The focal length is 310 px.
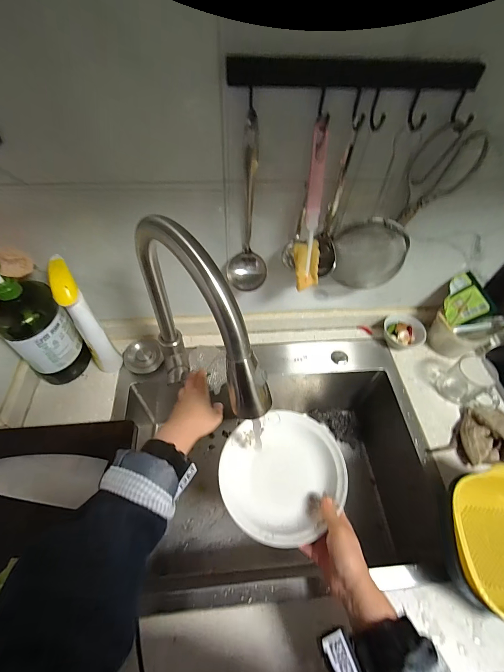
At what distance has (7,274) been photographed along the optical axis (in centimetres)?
45.9

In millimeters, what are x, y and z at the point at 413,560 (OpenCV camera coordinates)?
(301, 418, 584)

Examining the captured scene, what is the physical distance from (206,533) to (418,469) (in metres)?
0.436

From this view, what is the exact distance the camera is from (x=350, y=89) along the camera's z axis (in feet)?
1.224

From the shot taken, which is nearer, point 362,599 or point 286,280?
point 362,599

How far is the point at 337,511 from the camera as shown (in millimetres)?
438

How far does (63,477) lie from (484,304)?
851 millimetres

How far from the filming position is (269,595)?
0.441 m

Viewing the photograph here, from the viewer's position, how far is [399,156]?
42.5cm

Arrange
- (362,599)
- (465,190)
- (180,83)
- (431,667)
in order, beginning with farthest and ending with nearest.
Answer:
1. (180,83)
2. (465,190)
3. (362,599)
4. (431,667)

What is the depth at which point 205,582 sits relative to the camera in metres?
0.611

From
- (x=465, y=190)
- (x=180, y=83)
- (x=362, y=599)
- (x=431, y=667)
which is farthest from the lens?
(x=180, y=83)

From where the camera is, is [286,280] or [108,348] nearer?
[108,348]

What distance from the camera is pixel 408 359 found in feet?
2.269

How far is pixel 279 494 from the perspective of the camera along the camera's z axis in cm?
51.3

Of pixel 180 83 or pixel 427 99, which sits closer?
pixel 427 99

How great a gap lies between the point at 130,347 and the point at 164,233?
0.409m

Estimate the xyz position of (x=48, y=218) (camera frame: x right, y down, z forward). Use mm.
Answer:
(-320, -185, 493)

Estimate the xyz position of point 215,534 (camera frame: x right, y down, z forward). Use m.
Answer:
(-0.075, 0.410, 0.647)

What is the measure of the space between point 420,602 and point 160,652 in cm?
36.0

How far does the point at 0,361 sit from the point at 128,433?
0.246 metres

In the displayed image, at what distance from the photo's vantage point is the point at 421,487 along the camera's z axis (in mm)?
567

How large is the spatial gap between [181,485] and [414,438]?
434mm
